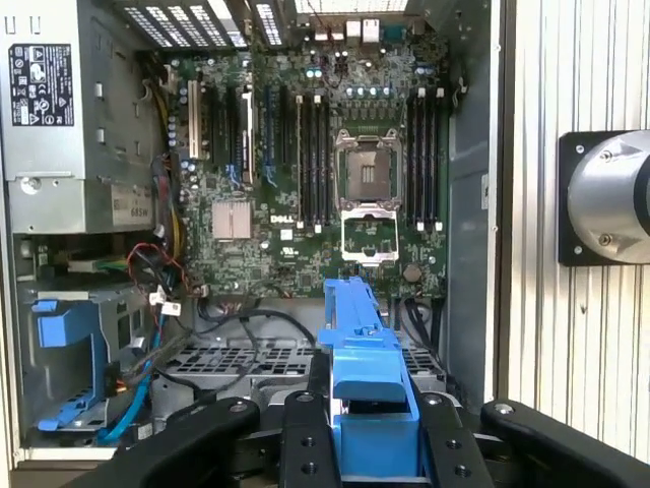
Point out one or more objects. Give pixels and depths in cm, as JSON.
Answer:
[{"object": "motherboard", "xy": [316, 163], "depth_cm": 46.3}]

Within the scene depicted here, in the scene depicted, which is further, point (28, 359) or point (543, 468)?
point (28, 359)

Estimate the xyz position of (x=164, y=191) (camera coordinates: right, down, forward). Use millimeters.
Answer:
(-161, -58, 402)

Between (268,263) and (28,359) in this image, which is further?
(268,263)

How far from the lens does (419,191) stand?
1.519 ft

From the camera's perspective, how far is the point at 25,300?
0.346 metres

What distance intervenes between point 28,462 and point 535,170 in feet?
1.969

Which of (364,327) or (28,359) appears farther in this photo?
(28,359)

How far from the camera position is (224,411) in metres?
0.106

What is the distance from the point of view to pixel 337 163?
0.463 m

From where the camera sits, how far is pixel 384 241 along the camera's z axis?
1.542 feet

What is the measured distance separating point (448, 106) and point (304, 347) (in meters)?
0.329

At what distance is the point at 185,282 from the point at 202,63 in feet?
0.828

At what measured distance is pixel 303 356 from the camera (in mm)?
463

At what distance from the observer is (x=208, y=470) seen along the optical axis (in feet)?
0.320

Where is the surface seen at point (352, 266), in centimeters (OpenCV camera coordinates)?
(3.3, 2.0, 47.4)

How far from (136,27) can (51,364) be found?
341 mm

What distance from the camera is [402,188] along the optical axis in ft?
1.522
